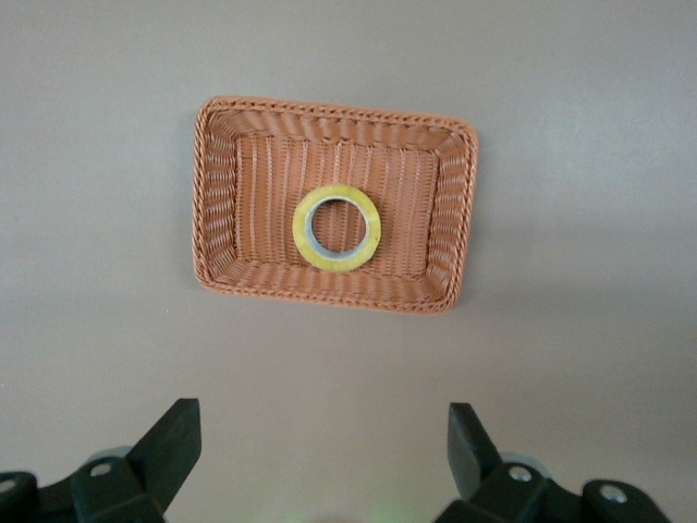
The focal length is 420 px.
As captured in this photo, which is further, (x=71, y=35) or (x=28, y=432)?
(x=28, y=432)

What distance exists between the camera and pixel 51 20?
54.9cm

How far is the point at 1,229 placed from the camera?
60.1cm

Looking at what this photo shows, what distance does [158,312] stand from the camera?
0.620 metres

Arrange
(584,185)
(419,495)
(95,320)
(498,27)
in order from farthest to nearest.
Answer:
(419,495), (95,320), (584,185), (498,27)

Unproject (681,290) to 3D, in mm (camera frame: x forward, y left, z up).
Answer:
(596, -469, -34)

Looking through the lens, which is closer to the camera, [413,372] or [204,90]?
[204,90]

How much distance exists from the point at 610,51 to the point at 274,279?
528 mm

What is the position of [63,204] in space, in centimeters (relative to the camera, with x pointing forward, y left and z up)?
(59.3, 40.9, 8.8)

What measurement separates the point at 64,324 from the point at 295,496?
17.49 inches

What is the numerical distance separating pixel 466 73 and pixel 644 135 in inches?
9.94

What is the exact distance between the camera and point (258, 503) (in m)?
0.678

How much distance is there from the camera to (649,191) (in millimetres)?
571

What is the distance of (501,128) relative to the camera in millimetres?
560

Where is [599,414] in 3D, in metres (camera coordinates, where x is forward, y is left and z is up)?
(0.634, -0.375, -0.225)

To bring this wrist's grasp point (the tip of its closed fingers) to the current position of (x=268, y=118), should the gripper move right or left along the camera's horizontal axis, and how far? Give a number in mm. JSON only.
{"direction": "left", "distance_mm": 94}

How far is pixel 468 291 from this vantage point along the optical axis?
60.3 cm

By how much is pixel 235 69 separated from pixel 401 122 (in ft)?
0.773

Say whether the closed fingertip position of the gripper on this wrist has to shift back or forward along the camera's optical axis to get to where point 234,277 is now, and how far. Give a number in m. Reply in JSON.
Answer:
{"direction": "forward", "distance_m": 0.402}

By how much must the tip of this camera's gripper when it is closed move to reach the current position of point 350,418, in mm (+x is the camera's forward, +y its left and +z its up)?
(481, -8, -172)

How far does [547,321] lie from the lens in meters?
0.609

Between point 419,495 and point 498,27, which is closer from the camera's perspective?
point 498,27

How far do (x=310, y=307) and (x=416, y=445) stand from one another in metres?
0.271

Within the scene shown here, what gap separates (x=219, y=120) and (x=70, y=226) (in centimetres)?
27.9

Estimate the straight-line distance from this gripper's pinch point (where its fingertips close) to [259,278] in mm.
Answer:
424

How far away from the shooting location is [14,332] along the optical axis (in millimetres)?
631

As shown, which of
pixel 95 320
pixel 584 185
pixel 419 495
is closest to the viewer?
pixel 584 185
